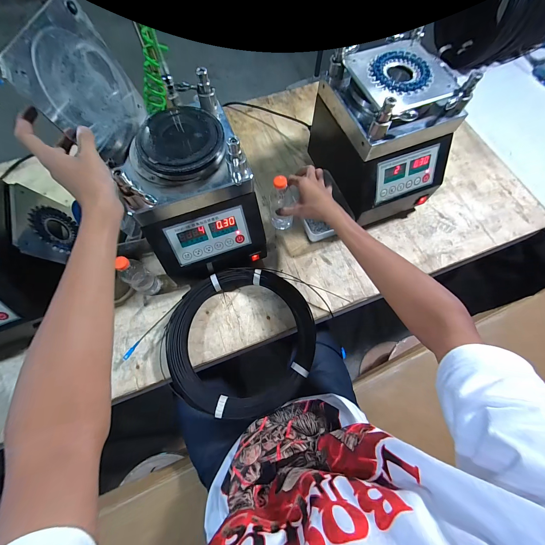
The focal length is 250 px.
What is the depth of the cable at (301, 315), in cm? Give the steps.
Edge pixels: (243, 267), (243, 420)
True size ~ 33.3 cm
Apparent size = 420 - 267 = 153 px
Distance from the camera = focal length * true size / apparent size = 250 * 33.3 / 153 = 54.4 cm
